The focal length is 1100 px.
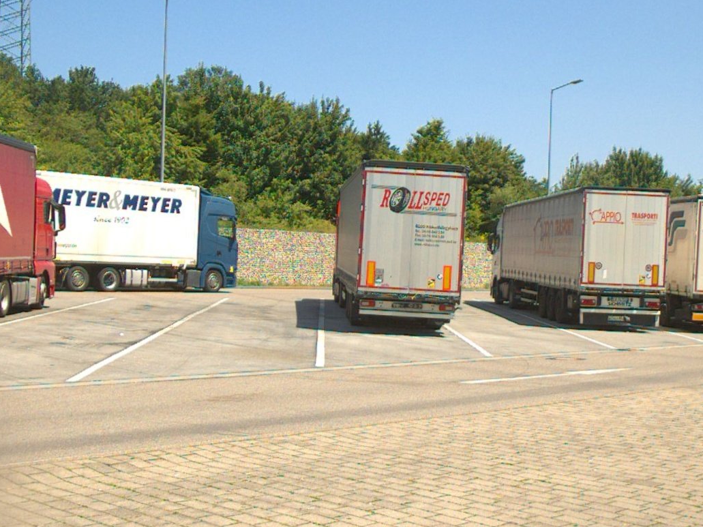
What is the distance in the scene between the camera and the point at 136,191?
4152 cm

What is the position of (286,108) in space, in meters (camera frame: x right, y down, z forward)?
(-3.54, -7.98, 59.29)

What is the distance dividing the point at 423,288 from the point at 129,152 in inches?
1083

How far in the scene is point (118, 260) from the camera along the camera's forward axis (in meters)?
41.0

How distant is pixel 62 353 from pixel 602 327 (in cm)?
1886

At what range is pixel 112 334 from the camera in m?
23.0

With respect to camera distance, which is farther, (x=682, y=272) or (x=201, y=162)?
(x=201, y=162)

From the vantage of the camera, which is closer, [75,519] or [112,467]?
[75,519]

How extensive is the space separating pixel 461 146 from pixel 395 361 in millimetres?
54737

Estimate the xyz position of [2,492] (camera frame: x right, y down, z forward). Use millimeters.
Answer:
(-2176, 1361, 6830)

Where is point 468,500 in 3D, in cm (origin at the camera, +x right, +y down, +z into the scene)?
(76, 145, 708)

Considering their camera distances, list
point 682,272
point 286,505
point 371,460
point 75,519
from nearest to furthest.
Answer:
1. point 75,519
2. point 286,505
3. point 371,460
4. point 682,272

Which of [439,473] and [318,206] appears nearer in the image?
[439,473]

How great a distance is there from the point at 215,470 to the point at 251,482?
0.49m

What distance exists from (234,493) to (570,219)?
27965mm

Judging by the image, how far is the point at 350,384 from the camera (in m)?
15.6

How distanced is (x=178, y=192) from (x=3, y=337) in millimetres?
21779

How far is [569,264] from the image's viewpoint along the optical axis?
33.5 metres

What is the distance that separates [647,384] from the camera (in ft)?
52.9

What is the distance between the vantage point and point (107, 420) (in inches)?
438

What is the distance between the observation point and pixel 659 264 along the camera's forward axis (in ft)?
106

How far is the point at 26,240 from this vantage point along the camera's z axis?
2739 cm

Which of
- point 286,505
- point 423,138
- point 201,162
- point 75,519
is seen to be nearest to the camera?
point 75,519
